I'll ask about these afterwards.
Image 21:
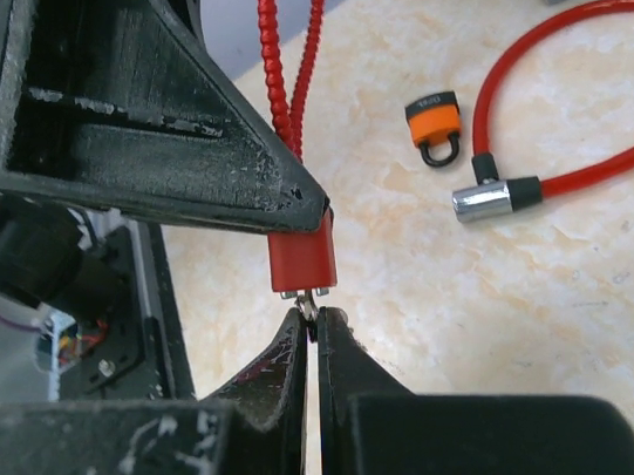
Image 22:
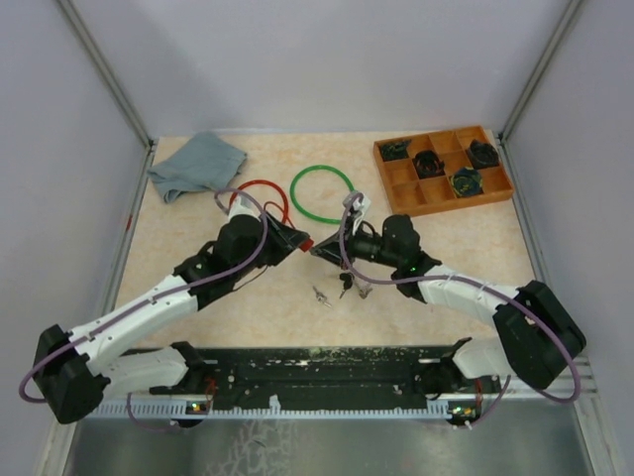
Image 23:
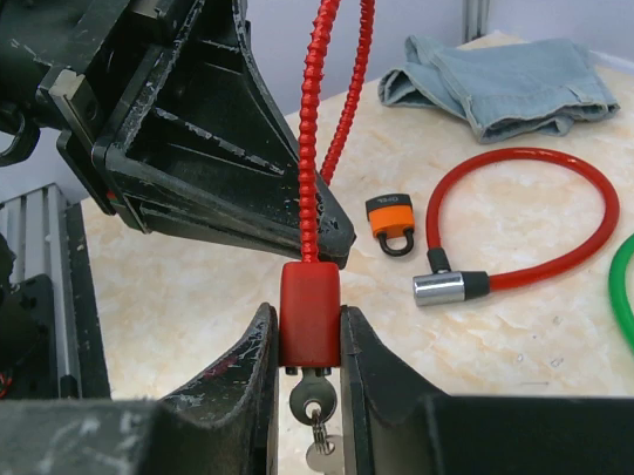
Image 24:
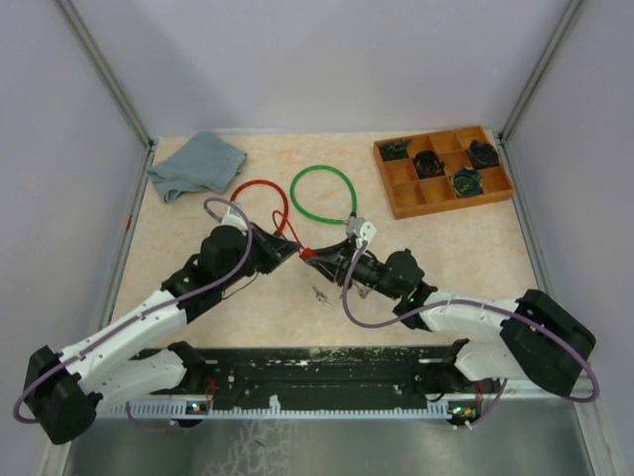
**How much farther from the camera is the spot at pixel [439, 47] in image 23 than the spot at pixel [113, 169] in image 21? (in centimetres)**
52.0

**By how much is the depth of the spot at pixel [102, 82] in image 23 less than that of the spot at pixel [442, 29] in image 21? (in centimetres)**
34.0

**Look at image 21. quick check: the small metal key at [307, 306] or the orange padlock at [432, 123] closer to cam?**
small metal key

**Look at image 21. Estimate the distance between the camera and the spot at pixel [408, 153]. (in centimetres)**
41.5

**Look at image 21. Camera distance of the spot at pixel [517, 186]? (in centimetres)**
31.9

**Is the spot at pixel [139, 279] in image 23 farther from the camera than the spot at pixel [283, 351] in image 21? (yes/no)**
Yes

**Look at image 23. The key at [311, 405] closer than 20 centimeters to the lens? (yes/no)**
Yes

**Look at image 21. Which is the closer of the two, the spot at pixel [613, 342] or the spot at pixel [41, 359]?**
spot at pixel [613, 342]

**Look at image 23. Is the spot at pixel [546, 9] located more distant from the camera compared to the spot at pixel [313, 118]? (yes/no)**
Yes

